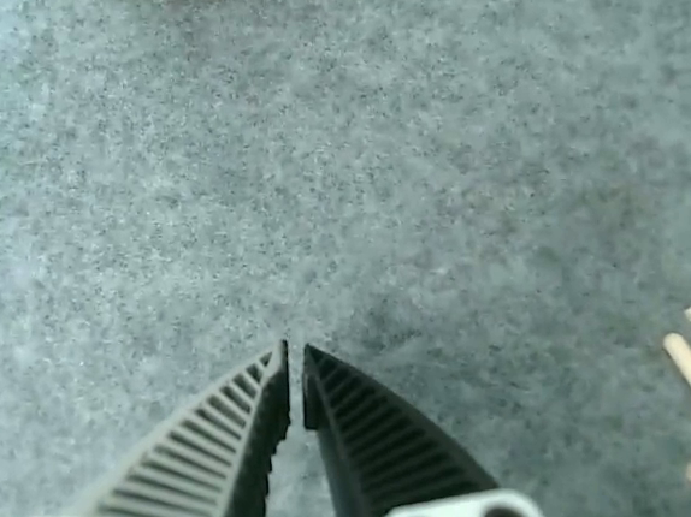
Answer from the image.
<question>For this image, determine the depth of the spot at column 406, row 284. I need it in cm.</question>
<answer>17.1 centimetres</answer>
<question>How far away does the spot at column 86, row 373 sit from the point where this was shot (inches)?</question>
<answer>6.6 inches</answer>
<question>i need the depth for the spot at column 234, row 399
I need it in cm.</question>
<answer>10.8 centimetres</answer>
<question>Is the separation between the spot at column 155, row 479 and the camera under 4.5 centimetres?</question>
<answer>no</answer>
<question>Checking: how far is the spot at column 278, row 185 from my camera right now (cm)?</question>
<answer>17.9 centimetres</answer>
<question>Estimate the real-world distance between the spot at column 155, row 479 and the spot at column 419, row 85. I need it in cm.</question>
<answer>14.7 centimetres</answer>
